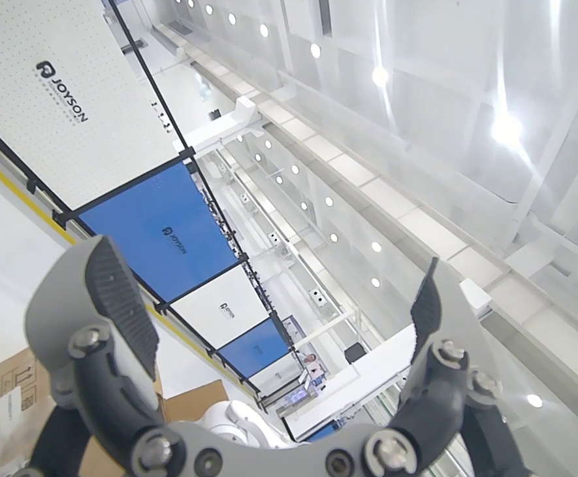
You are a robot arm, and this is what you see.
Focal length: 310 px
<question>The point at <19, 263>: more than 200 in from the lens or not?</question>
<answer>No</answer>
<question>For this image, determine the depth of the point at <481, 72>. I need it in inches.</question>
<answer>That's 165.2 in.</answer>
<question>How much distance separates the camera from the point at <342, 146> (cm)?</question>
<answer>It's about 728.3 cm away.</answer>
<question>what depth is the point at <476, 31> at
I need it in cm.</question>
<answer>Depth: 396.0 cm.</answer>
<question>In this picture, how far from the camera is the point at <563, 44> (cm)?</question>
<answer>327.9 cm from the camera.</answer>
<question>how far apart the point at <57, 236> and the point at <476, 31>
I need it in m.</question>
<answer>Just about 5.179 m.</answer>
